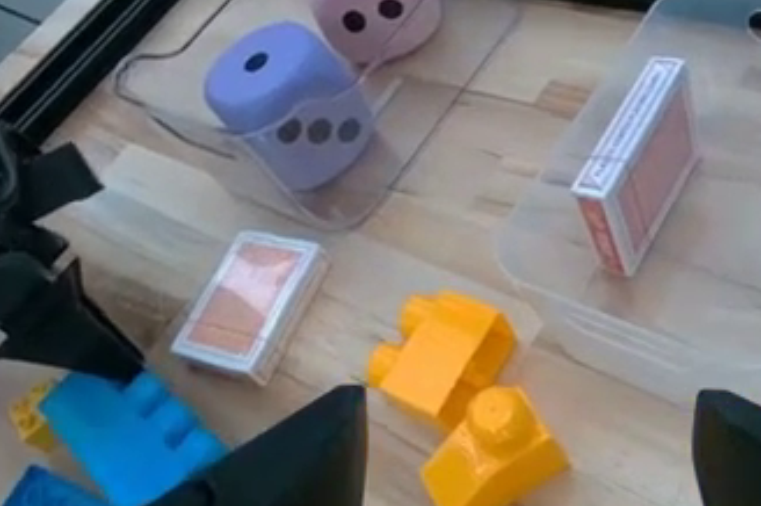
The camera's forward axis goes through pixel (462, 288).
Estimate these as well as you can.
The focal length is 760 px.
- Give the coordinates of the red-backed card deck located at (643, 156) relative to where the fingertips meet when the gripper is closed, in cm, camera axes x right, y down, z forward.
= (7.7, -8.2, 25.7)
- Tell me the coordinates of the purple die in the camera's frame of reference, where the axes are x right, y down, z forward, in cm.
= (-10.8, -11.6, 45.6)
